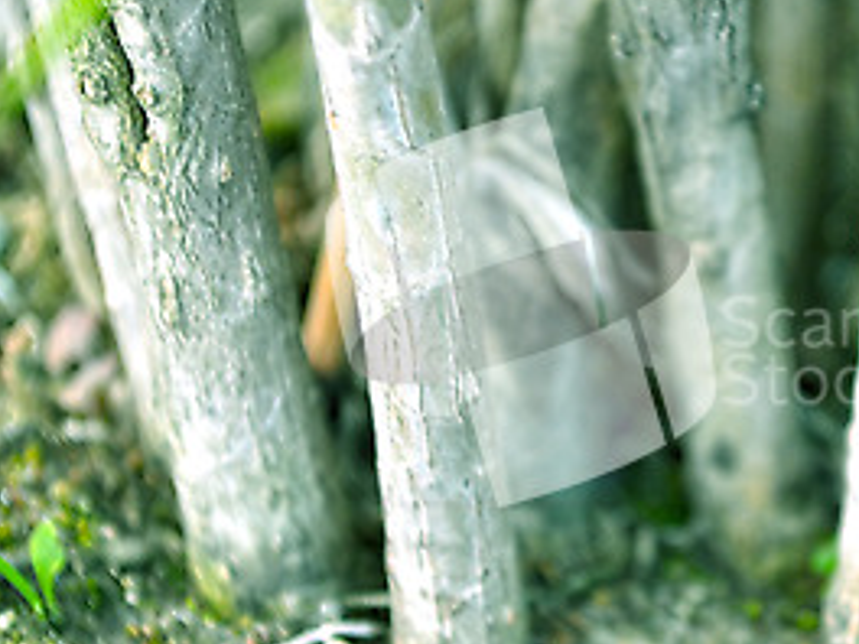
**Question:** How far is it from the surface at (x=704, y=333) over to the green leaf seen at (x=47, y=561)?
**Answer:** Around 16.1 cm.

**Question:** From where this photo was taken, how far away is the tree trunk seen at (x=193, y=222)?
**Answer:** 51.4 cm.

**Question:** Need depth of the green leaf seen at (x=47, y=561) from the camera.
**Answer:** That's 53.9 cm.

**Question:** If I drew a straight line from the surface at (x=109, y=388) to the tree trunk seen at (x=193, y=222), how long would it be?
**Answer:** Around 10.4 cm, point to point.

